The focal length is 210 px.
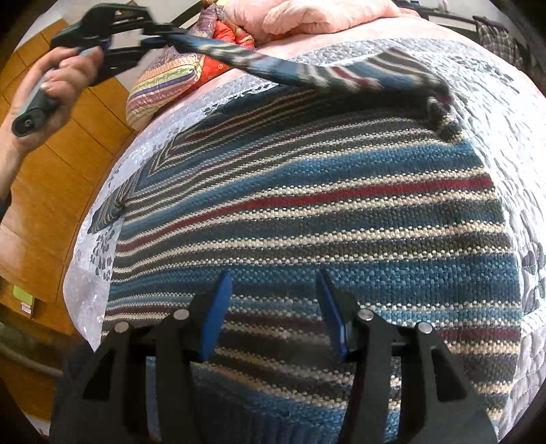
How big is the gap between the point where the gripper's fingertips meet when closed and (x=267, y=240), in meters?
0.051

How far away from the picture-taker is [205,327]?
74mm

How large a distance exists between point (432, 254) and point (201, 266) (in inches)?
7.69

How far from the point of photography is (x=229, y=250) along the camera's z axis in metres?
0.187

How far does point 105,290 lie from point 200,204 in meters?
0.267

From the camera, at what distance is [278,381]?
0.108m

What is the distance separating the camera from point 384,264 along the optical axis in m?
0.122

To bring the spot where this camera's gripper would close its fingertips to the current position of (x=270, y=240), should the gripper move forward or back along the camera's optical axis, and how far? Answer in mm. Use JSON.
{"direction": "forward", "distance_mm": 44}

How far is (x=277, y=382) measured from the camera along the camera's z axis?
0.108m

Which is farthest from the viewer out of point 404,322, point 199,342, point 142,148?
point 142,148

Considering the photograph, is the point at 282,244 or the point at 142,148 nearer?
the point at 282,244

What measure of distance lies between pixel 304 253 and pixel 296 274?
0.017 m

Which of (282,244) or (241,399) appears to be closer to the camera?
(241,399)

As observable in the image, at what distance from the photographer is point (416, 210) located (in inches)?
4.94

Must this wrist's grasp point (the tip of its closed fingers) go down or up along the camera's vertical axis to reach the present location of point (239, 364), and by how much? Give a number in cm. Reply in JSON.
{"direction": "down", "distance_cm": 6.6}

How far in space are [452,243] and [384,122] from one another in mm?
136

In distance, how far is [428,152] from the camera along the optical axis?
0.135 metres

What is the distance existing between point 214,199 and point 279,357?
0.584 ft

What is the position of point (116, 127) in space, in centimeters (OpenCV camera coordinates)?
(-165.6, -102.1, 156.2)

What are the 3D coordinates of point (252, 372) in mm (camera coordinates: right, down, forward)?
(-15, 103, 119)

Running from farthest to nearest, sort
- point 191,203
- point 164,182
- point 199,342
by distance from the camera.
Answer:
point 164,182
point 191,203
point 199,342

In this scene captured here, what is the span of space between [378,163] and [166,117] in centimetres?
79.5

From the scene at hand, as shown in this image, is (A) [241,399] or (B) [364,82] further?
(B) [364,82]

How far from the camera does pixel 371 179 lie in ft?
0.506

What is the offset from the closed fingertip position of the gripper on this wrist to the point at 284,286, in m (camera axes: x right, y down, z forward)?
(0.007, 0.008, 0.019)

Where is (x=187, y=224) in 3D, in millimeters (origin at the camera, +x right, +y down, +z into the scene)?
(-103, 0, 235)

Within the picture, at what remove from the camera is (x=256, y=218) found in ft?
0.625
